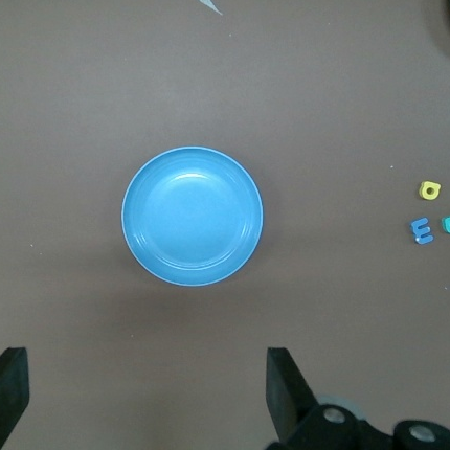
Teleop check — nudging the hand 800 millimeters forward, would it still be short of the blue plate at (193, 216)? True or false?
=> false
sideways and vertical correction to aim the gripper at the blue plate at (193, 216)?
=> 37 millimeters right, 7 millimeters up
